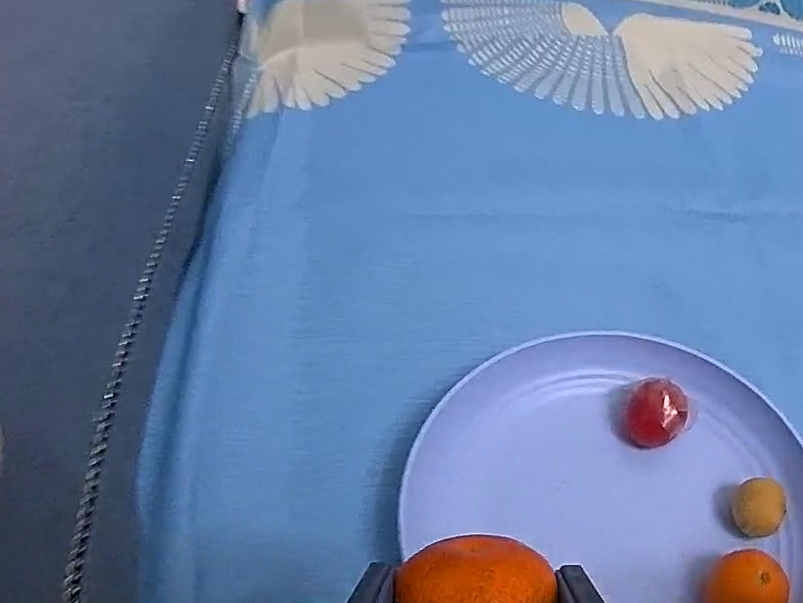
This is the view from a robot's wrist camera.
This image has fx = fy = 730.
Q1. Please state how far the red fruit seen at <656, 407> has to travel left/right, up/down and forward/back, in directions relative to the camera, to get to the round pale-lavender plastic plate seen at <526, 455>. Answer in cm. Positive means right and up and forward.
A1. -6, -2, 0

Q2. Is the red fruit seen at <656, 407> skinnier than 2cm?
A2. no

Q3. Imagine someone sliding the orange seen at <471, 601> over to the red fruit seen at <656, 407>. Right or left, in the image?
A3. right

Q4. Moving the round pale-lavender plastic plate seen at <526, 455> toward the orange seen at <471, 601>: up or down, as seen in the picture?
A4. down

